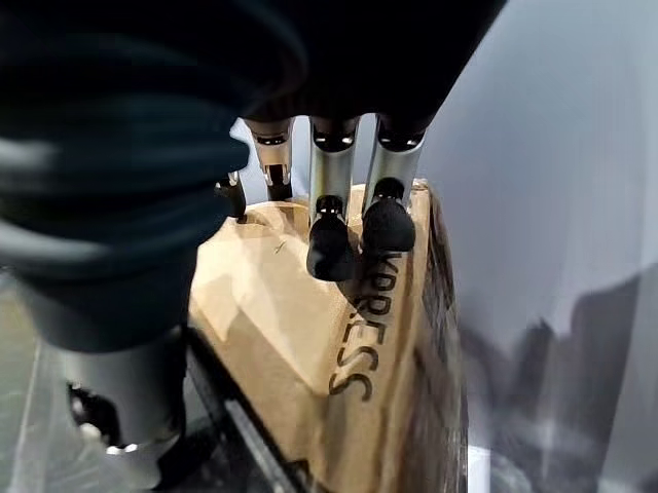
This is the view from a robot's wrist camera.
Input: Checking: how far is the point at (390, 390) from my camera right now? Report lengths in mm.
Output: around 92 mm
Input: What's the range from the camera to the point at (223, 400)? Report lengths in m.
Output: around 0.085 m
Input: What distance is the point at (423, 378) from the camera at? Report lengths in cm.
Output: around 10.2 cm
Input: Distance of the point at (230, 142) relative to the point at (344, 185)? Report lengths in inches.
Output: around 2.7 in
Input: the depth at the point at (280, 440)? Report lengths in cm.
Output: around 8.4 cm
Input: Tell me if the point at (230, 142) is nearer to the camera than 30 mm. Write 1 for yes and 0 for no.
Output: 0
